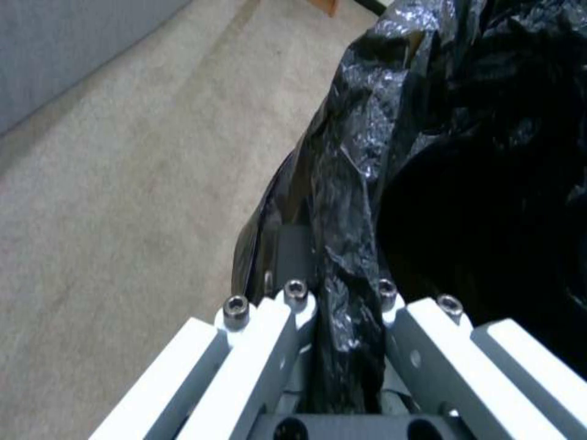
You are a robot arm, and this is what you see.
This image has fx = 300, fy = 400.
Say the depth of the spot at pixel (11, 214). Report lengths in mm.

418 mm

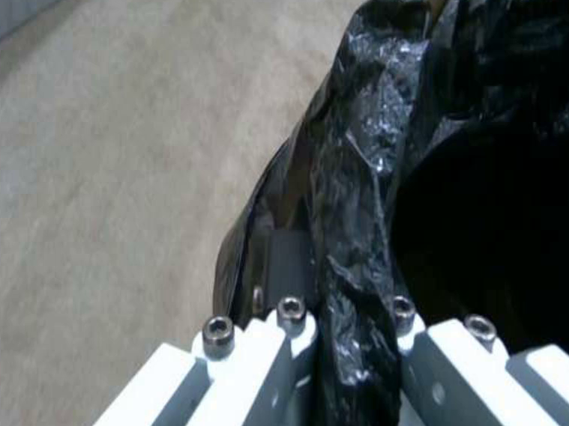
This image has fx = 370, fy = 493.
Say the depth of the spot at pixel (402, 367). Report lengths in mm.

89 mm

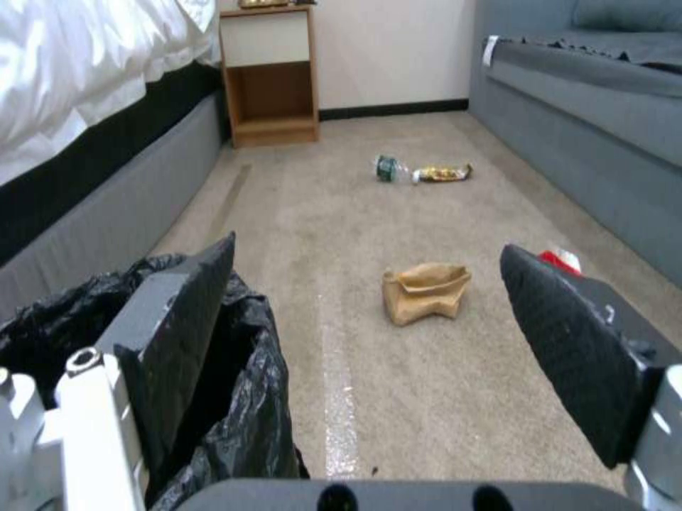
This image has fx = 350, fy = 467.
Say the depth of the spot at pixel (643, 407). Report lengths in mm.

78 mm

